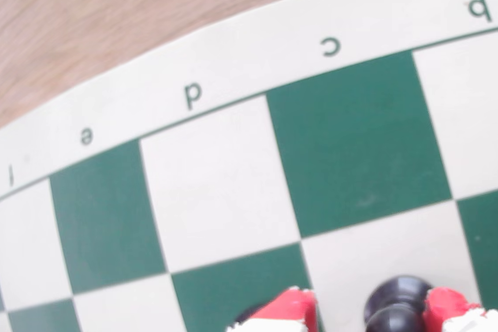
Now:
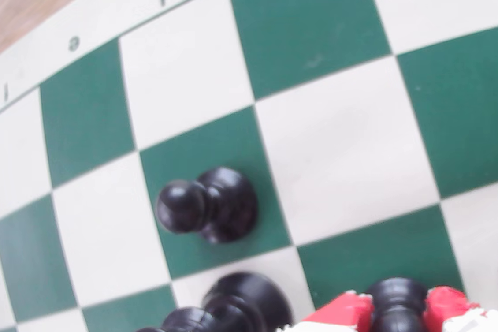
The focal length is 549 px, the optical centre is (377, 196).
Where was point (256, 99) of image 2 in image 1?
[302, 236]
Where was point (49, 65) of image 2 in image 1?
[58, 155]
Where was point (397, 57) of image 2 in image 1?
[458, 202]
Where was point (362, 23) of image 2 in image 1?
[421, 160]
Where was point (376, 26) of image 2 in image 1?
[436, 164]
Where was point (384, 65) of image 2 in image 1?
[443, 210]
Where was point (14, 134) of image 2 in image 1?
[24, 226]
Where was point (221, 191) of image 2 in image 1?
out of view
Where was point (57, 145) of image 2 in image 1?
[75, 249]
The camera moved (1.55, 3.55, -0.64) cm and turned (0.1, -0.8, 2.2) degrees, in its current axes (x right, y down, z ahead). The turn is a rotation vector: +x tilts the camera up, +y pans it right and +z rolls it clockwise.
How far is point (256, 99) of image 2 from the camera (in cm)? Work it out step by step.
Same point in image 1: (302, 236)
Lens distortion: small
With the camera's turn undone = (302, 236) rotated by (-0.1, 0.8, -2.2) degrees = (311, 240)
Disparity in y = 240 - 99 = 141 px
Pixels from centre = 240 - 196 = 44 px
Depth = (focal length * move down - pixels from centre * move ahead) / disparity = (549 * 3.55 - 44 * (-0.64)) / 141 = (1948.95 - (-28.16)) / 141 = 1977.11 / 141 = 14.0 cm
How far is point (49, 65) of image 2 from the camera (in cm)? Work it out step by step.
Same point in image 1: (58, 155)
Lens distortion: too large to triangulate
Depth by eye: about 14.5 cm
